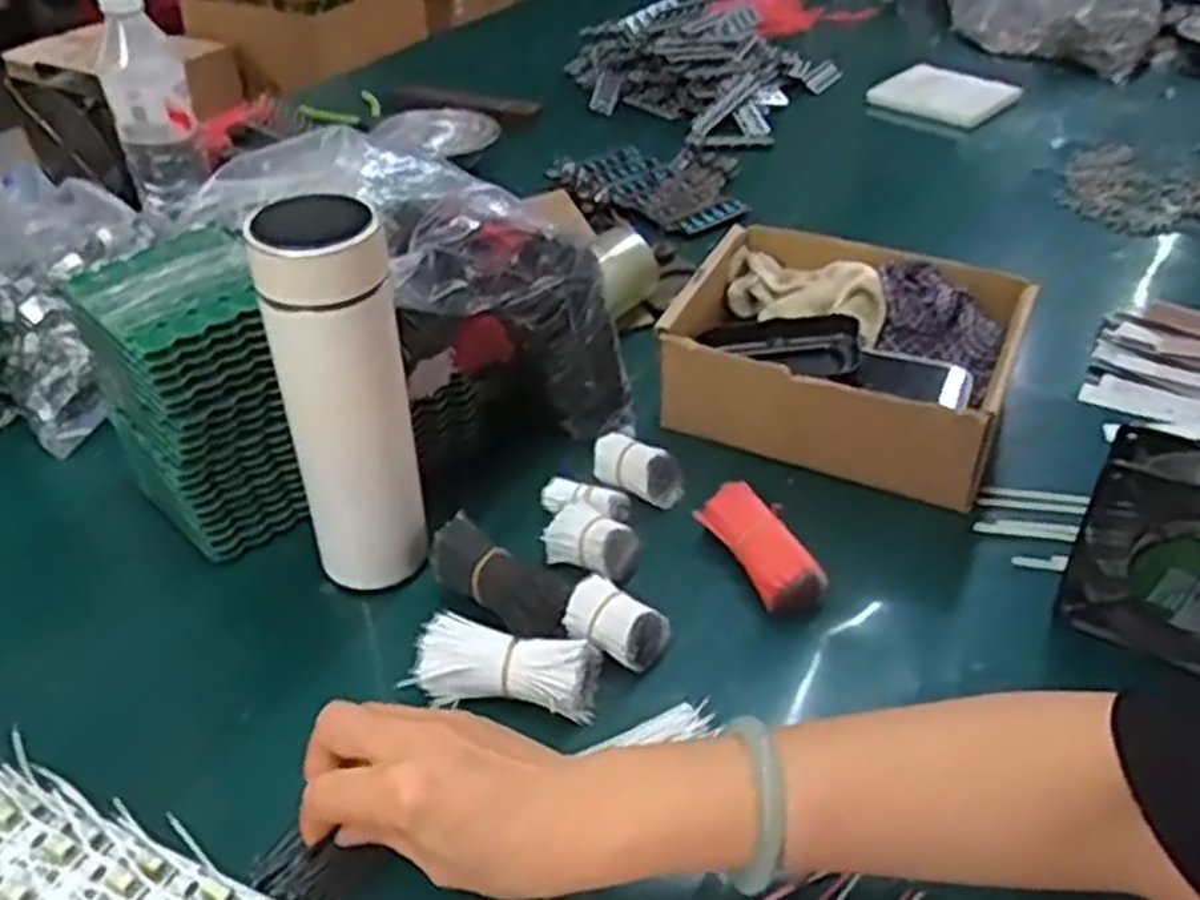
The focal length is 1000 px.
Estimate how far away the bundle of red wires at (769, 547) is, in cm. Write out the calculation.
Edge pixels: (720, 486), (813, 606)
Real size ≈ 9.1 cm
Size in the image = sqrt((813 - 720)^2 + (606 - 486)^2) = 152 px
Depth = focal length * real size / size in the image = 1000 * 9.1 / 152 = 59.9 cm
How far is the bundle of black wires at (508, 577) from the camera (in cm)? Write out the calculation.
Edge pixels: (431, 545), (565, 631)
Real size ≈ 9.2 cm
Size in the image = sqrt((565 - 431)^2 + (631 - 545)^2) = 159 px
Depth = focal length * real size / size in the image = 1000 * 9.2 / 159 = 57.9 cm
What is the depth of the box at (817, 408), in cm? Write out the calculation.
Edge pixels: (659, 321), (1001, 418)
Real size ≈ 24.9 cm
Size in the image = sqrt((1001 - 659)^2 + (418 - 321)^2) = 355 px
Depth = focal length * real size / size in the image = 1000 * 24.9 / 355 = 70.1 cm
